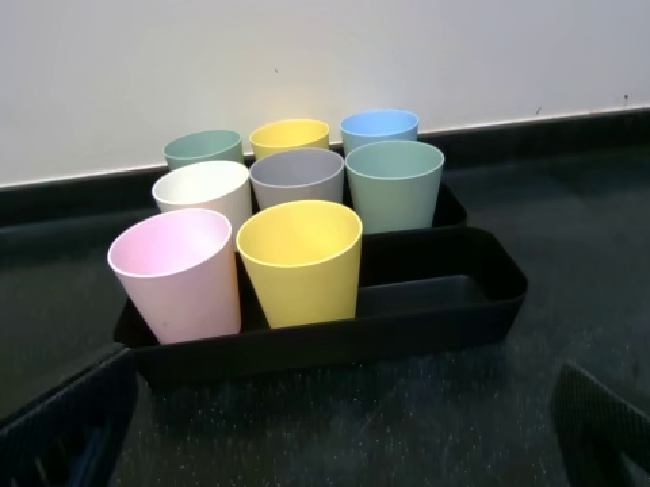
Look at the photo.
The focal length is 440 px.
Weighing point x=214, y=411 against the black tray @ x=480, y=290 for camera distance, the nearer is point x=214, y=411.
Going straight from point x=530, y=326 to the black tray @ x=480, y=290 covers 4.4cm.
From the camera's viewpoint, the farther of point x=77, y=137 and point x=8, y=376 is point x=77, y=137.
From the viewpoint of this photo, point x=0, y=167 is 46.4cm away.
The distance between the lens and point x=104, y=345 is 32.2cm.
Of point x=530, y=326 and point x=425, y=49, the one with the larger depth is point x=425, y=49.
